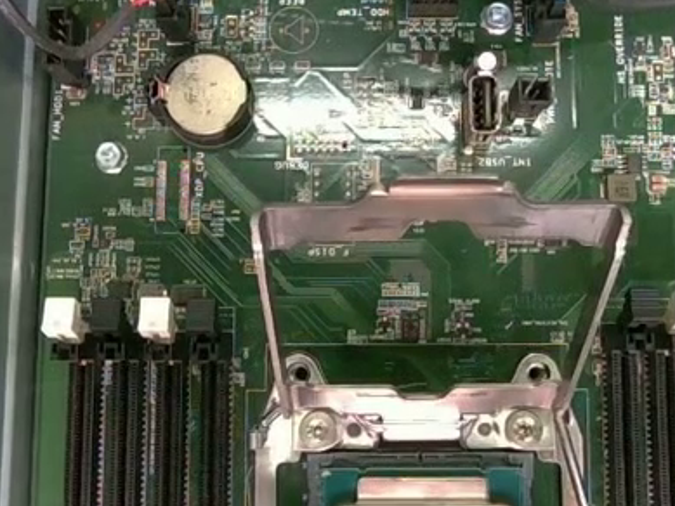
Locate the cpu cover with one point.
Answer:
[441, 214]

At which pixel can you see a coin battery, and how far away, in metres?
[207,94], 0.166 metres

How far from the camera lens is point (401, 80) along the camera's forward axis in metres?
0.170

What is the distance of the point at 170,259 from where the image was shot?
16.6 cm

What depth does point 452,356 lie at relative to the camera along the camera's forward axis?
160 millimetres

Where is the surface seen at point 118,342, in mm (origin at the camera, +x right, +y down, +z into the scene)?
(-47, 19, 150)

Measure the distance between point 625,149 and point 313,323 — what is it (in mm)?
87

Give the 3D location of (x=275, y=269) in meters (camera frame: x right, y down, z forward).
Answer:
(-0.015, 0.004, 0.165)

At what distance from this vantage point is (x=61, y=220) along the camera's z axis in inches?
6.66

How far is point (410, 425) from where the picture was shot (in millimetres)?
152

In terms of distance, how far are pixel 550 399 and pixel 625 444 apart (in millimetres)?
20

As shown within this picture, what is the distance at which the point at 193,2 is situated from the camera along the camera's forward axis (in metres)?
0.176

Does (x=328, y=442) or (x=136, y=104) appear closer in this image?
(x=328, y=442)

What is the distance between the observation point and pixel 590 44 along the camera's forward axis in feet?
0.557

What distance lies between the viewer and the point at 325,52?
17.2cm

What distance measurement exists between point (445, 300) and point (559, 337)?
28 mm
